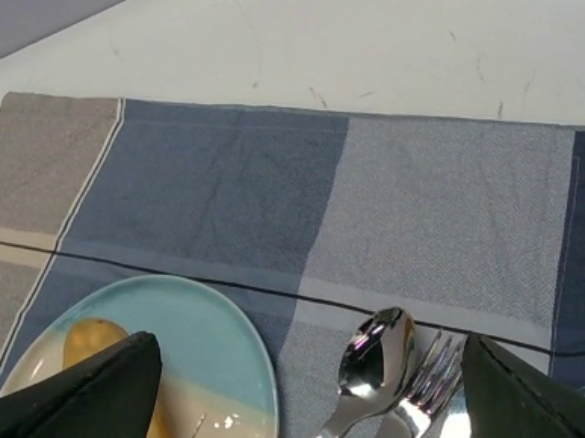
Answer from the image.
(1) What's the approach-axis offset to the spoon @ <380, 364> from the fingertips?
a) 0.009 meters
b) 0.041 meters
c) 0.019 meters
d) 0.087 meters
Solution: d
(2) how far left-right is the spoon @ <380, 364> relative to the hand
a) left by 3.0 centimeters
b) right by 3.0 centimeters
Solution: b
